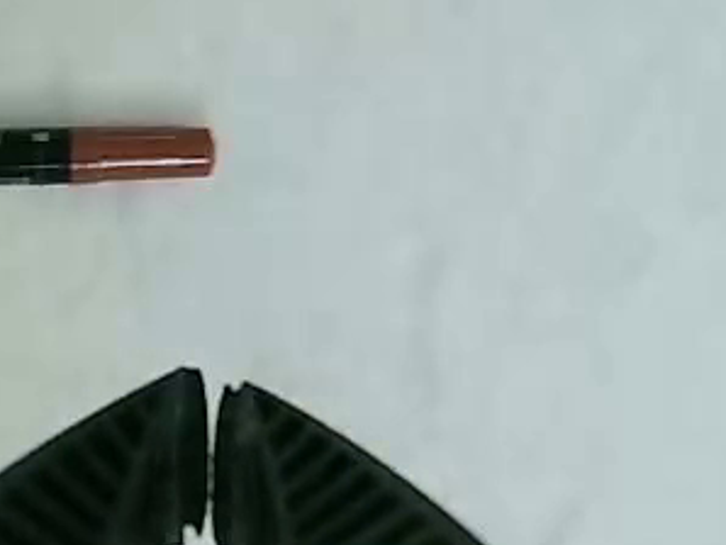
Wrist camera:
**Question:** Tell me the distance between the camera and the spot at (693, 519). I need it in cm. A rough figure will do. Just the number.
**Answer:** 25

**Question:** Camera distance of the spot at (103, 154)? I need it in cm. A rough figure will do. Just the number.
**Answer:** 20

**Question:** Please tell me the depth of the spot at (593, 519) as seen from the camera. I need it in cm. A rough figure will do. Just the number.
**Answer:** 24

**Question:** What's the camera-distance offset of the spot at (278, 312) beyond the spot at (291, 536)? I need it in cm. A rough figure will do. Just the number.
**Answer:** 11

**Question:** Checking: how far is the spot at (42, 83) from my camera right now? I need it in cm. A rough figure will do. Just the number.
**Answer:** 20

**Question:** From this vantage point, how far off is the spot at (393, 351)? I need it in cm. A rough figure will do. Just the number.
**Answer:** 23

